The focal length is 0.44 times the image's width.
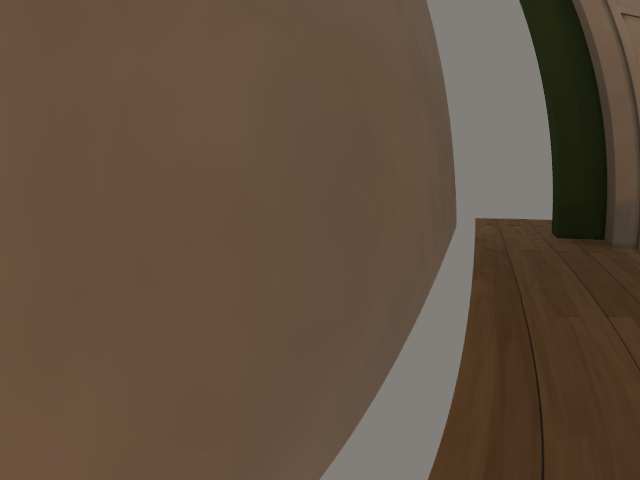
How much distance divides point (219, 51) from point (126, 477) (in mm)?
365

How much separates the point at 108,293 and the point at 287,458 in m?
0.321

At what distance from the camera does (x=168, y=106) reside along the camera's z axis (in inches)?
6.78

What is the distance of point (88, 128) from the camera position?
0.406 feet

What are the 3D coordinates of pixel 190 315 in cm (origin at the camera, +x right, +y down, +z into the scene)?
(-10.0, 5.9, 19.9)

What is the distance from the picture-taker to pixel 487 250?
1.599 meters

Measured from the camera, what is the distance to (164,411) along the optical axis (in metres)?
0.169

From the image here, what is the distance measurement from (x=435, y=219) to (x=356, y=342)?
2.975 feet

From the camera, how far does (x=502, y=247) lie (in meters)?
1.616

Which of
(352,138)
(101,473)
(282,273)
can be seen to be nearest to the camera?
(101,473)

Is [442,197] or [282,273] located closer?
[282,273]

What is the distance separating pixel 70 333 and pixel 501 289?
1.325 m

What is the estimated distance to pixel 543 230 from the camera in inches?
75.09

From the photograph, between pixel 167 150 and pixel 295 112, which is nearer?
pixel 167 150

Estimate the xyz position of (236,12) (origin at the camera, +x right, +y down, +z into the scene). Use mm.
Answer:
(-84, -228, 211)

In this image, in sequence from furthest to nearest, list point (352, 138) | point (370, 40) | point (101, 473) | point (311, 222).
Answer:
point (370, 40)
point (352, 138)
point (311, 222)
point (101, 473)

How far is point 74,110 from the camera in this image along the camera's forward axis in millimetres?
113

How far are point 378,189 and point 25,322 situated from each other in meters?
0.549

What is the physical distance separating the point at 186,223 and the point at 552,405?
767mm

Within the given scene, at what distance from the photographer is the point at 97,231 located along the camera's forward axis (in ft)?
0.448

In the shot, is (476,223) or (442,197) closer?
(442,197)

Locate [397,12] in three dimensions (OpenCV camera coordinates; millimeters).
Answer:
(286, -839, 781)

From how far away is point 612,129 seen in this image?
1.051m
